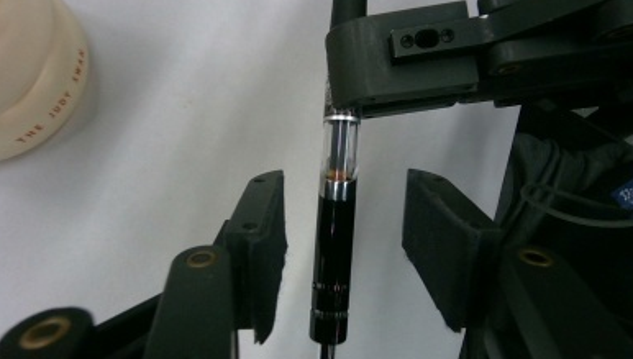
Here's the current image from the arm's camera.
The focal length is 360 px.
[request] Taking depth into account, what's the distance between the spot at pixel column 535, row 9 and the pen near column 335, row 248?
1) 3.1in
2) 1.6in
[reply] 1) 3.1in
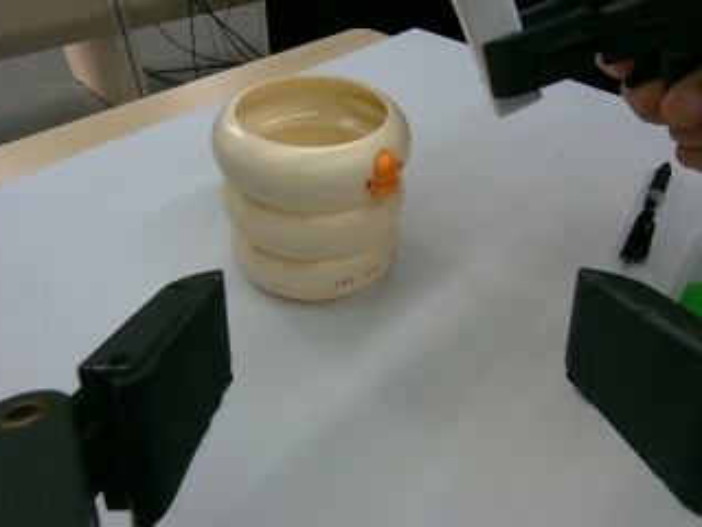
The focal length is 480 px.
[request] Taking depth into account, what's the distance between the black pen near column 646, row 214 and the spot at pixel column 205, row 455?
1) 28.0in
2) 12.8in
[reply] 2) 12.8in
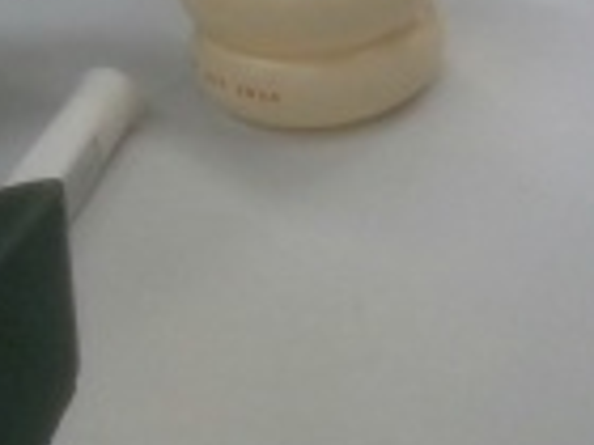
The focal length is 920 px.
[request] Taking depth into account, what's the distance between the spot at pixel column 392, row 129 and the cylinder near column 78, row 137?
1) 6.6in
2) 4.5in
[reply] 2) 4.5in
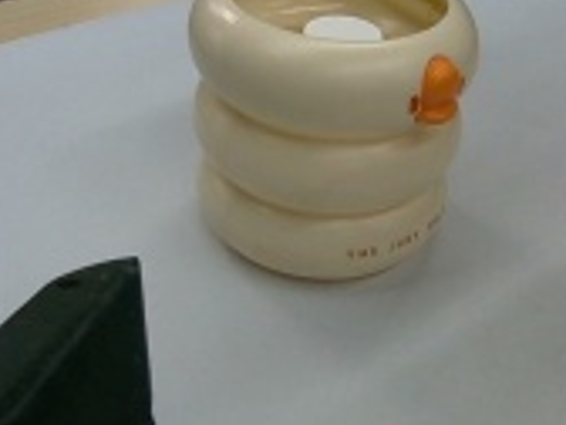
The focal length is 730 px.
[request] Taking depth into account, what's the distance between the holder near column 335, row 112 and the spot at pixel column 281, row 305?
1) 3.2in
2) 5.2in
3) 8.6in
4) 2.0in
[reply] 1) 3.2in
